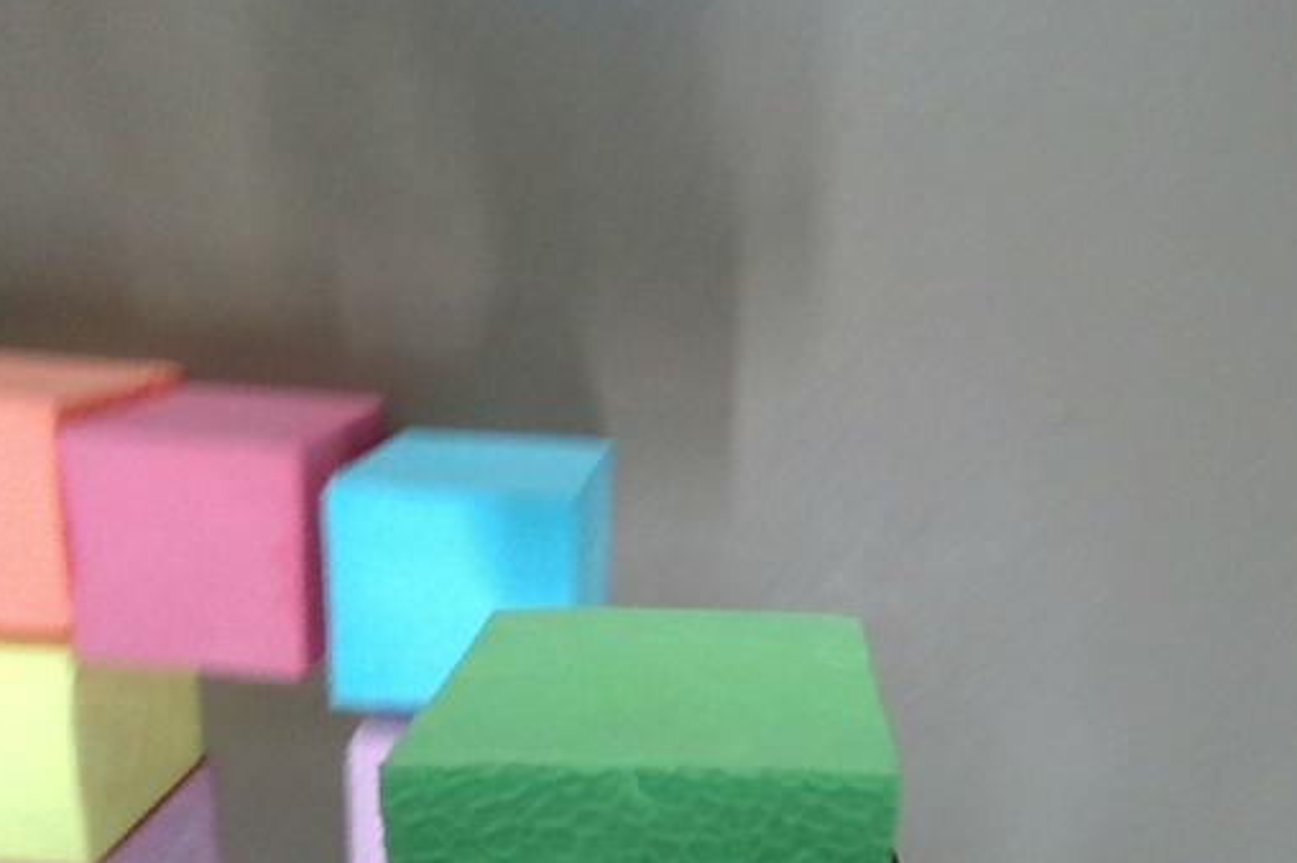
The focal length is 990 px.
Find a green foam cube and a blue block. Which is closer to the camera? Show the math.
Green foam cube: at (637, 800), depth ≈ 11.0 cm
Blue block: at (450, 529), depth ≈ 23.6 cm
Depths: 11.0 < 23.6
Answer: green foam cube
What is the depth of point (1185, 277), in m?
0.276
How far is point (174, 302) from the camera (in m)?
0.281
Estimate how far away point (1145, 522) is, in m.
0.295
